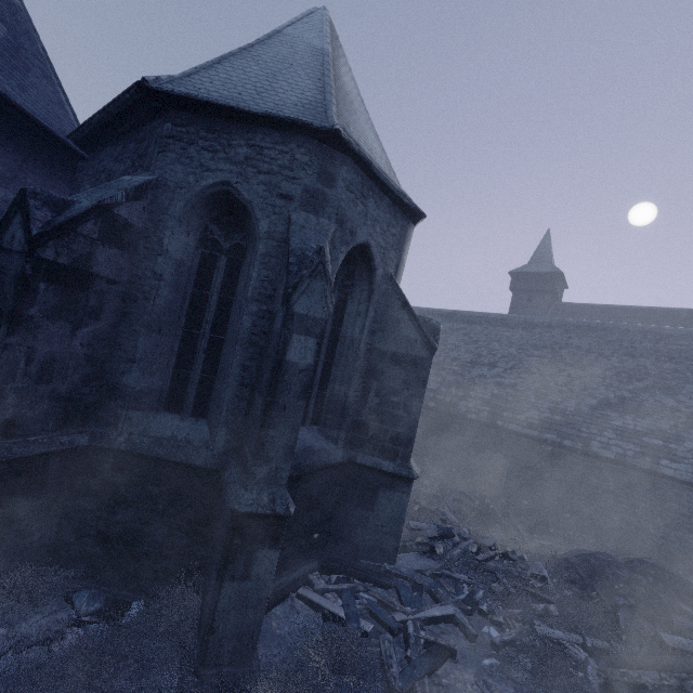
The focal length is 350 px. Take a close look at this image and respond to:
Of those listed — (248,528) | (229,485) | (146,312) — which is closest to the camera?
(248,528)

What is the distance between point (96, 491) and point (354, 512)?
14.4 ft

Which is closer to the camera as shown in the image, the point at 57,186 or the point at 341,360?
the point at 341,360

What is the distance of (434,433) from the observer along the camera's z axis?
53.9 feet

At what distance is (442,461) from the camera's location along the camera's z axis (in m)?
16.0

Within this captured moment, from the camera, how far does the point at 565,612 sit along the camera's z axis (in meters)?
6.92

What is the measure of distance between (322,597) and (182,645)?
7.76 ft

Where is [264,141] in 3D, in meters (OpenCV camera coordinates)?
(-1.23, -3.08, 5.20)

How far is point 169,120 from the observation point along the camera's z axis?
5.21 metres

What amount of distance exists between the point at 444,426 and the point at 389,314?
1066cm

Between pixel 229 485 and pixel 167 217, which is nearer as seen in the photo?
pixel 229 485

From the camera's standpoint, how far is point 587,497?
12.5 m

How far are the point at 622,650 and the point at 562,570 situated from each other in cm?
252

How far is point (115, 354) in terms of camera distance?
5.11 metres

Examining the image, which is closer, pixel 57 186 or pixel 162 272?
pixel 162 272

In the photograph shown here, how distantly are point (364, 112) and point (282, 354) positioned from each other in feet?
20.7

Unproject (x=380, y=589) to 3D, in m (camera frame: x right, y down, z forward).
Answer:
(0.64, 4.56, 6.50)

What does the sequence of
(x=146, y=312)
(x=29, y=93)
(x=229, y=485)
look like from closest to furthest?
1. (x=229, y=485)
2. (x=146, y=312)
3. (x=29, y=93)

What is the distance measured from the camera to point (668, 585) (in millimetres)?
8594

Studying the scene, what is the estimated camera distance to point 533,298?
1220 inches

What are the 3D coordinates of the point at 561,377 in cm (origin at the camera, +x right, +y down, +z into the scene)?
(986, 142, 1589)

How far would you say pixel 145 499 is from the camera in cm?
484

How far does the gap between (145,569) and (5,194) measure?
282 inches
